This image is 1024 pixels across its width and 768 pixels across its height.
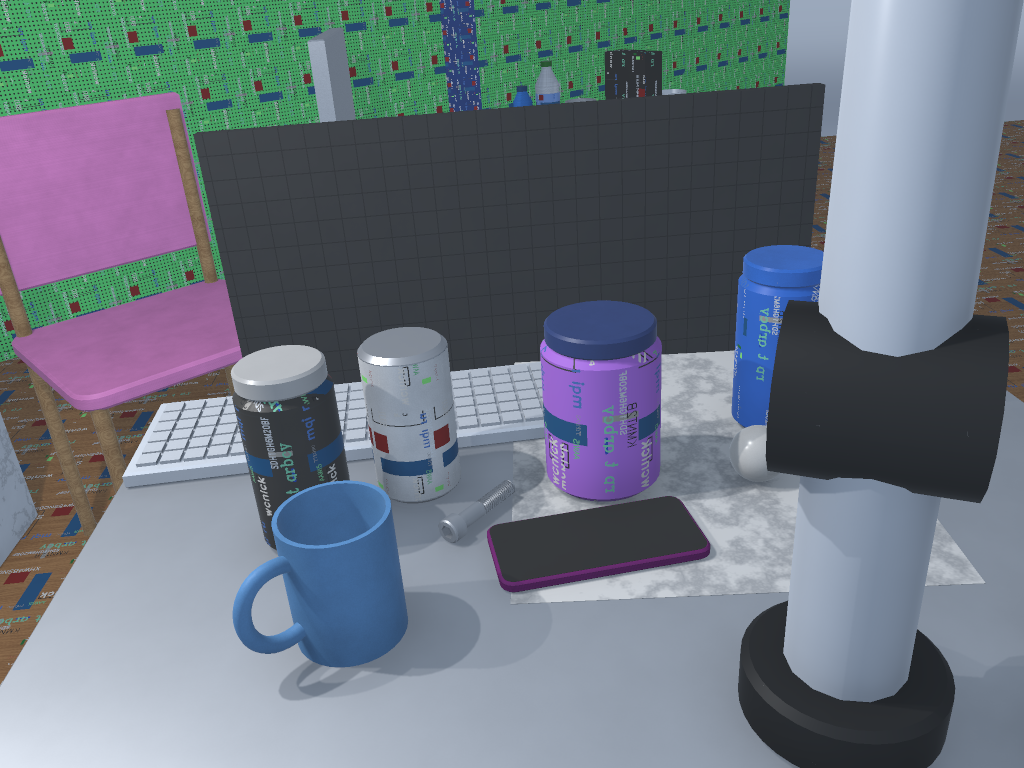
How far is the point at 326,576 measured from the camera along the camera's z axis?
47.6 centimetres

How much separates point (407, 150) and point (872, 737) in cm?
87.0

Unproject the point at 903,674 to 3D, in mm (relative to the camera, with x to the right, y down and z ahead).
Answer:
(190, 141, 417)

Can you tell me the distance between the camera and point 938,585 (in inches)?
21.09

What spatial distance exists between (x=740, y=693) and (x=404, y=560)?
0.799ft

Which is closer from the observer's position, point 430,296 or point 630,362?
point 630,362

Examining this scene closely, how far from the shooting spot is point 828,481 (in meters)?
0.38

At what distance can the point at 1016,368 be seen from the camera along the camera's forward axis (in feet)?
7.40

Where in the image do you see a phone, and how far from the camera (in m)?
(595, 543), 0.583 m

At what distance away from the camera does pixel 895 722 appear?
402 mm

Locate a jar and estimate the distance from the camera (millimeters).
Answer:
(287, 425), 556 millimeters

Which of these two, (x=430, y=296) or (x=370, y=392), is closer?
(x=370, y=392)

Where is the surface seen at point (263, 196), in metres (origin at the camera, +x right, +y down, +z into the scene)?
(-0.314, -0.237, 1.085)

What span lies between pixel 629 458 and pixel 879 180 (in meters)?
0.33

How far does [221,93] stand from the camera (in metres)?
2.99

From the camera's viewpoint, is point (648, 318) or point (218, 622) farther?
point (648, 318)

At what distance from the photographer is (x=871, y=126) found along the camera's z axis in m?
0.33

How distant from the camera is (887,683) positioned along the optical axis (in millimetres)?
411

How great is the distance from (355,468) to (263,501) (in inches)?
5.06
